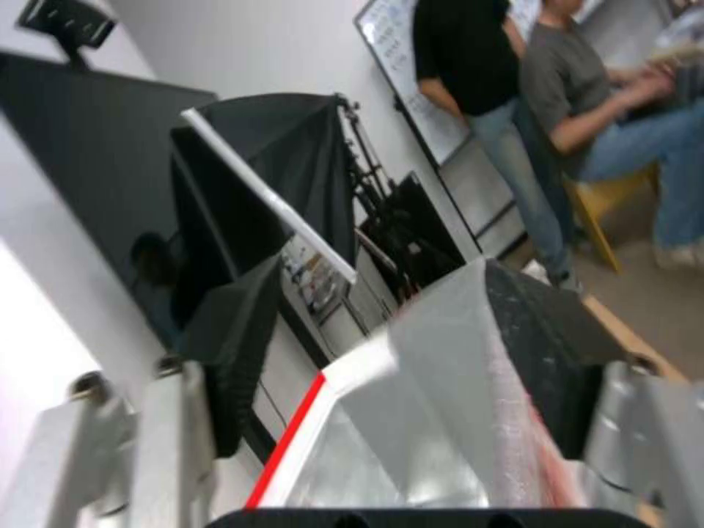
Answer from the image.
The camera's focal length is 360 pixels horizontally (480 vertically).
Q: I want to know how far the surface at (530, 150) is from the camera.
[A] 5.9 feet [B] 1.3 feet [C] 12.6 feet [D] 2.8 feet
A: [A]
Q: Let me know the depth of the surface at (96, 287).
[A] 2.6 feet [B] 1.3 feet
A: [A]
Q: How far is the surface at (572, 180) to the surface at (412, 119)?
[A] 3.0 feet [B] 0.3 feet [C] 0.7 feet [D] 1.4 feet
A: [A]
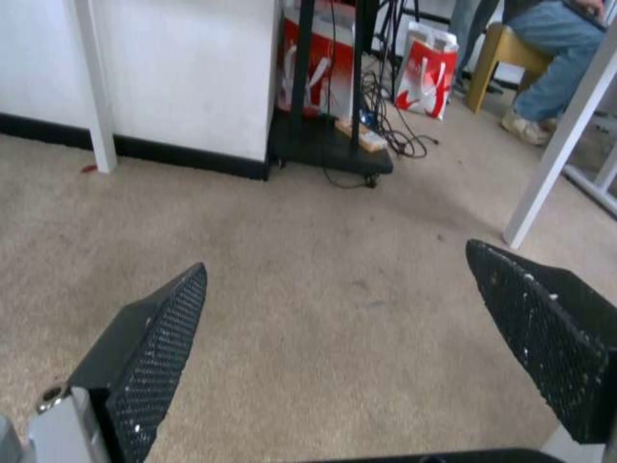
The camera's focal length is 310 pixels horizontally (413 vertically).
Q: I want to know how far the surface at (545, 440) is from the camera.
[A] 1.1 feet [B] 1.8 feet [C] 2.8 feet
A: [B]
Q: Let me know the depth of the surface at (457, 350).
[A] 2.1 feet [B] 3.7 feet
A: [A]
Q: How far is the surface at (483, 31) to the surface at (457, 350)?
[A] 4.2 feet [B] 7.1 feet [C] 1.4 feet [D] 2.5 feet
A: [B]
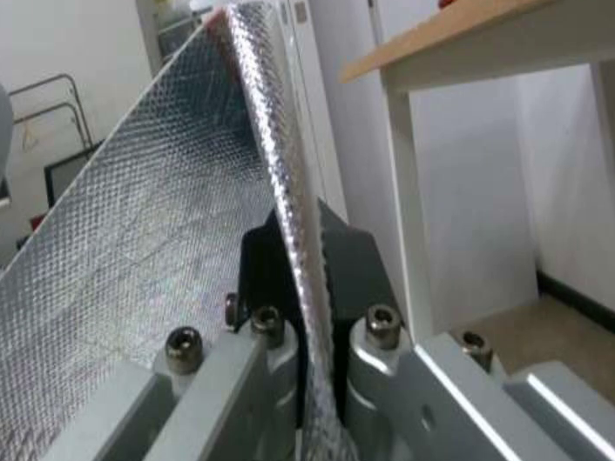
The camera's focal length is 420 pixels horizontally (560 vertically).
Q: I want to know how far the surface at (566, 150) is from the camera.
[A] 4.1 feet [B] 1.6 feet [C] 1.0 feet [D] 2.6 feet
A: [A]
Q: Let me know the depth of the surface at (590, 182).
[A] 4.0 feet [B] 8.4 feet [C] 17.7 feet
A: [A]
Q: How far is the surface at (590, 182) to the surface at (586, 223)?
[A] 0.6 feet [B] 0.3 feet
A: [B]
